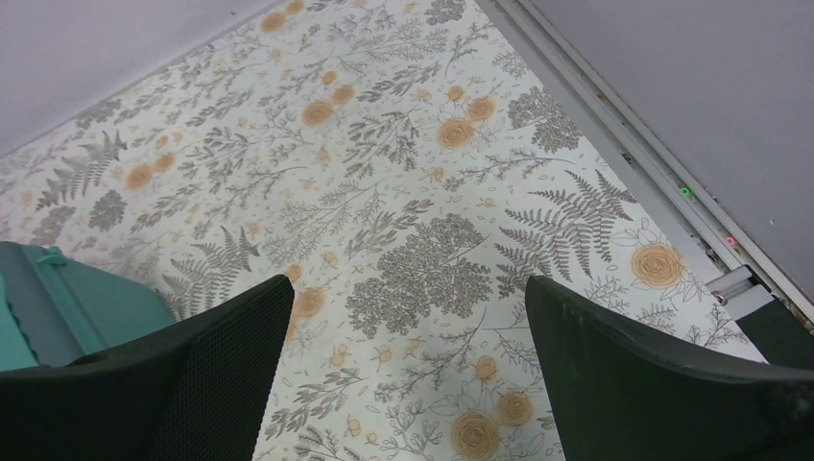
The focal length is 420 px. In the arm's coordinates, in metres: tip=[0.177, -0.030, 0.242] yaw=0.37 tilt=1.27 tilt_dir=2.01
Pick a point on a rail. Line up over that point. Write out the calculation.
Rail: at (624, 144)
Where the gripper would land: (474, 356)
Gap right in the image ≈ 0.160 m
Gap up in the image ≈ 0.199 m
Image right, in the arm's axes = (cos(yaw), sin(yaw)) = (cos(0.37), sin(0.37)) = (0.932, 0.362)
Image up, in the arm's axes = (-sin(yaw), cos(yaw)) = (-0.362, 0.932)
Move = gap right · image right + gap up · image up = 0.160 · (0.932, 0.362) + 0.199 · (-0.362, 0.932) = (0.077, 0.243) m
Target = tip + move = (0.177, -0.030) + (0.077, 0.243) = (0.254, 0.213) m
Distance to move = √(0.077² + 0.243²) = 0.255 m
Lined up already (within 0.02 m)? 0.255 ≥ 0.02, so no
